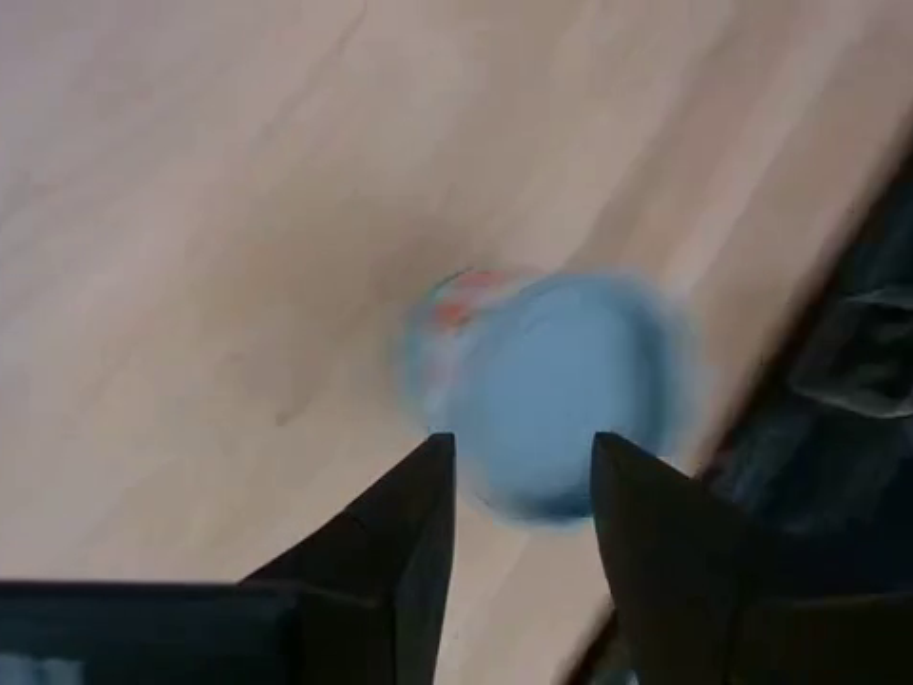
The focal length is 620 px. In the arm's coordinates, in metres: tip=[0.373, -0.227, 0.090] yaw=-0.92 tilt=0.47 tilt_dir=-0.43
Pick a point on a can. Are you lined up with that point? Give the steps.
Can: pixel (544, 352)
Spot straight below the gripper: (378, 374)
Gap right in the picture ≈ 0.026 m
Gap up in the picture ≈ 0.013 m
Picture right, in the arm's axes = (cos(yaw), sin(yaw)) = (cos(-0.92), sin(-0.92)) = (0.606, -0.796)
Picture up, in the arm's axes = (-sin(yaw), cos(yaw)) = (0.796, 0.606)
Move = gap right × picture right + gap up × picture up = 0.026 × (0.606, -0.796) + 0.013 × (0.796, 0.606) = (0.026, -0.013) m
Target = tip + move = (0.373, -0.227) + (0.026, -0.013) = (0.399, -0.240) m
Distance to move = √(0.026² + (-0.013)²) = 0.029 m
Lined up (within 0.02 m)? 0.029 ≥ 0.02, so no
